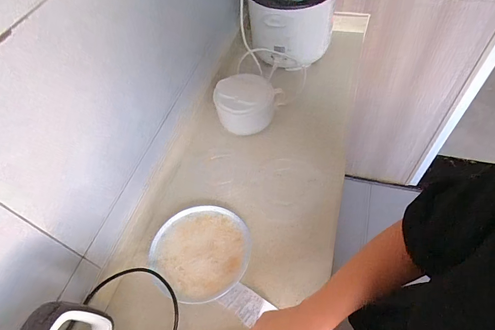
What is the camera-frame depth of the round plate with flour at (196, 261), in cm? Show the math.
Opposite edges: (148, 254), (250, 254)
Actual size across the view ≈ 19.9 cm
Apparent size = 250 - 148 = 102 px
Focal length ≈ 310 px
Distance = focal length · actual size / apparent size = 310 · 19.9 / 102 = 60.5 cm
